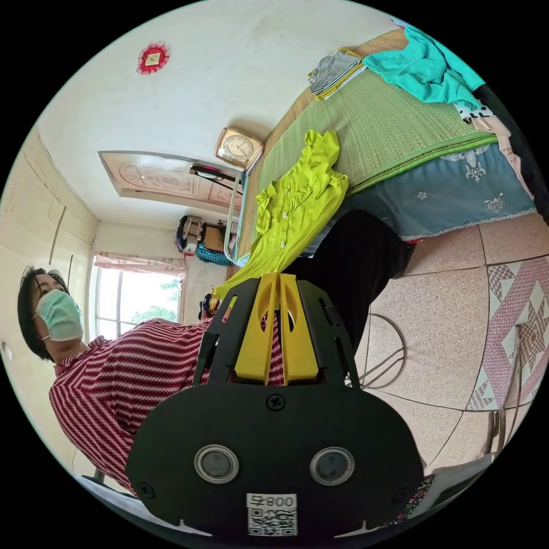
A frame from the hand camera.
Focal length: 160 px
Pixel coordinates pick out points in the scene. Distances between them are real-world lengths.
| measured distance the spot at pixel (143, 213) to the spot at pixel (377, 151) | 3010 mm |
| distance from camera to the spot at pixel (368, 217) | 346 mm |
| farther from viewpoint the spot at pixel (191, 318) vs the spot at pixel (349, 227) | the spot at pixel (191, 318) |
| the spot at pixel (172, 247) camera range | 2564 mm |
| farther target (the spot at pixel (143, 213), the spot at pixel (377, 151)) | the spot at pixel (143, 213) |
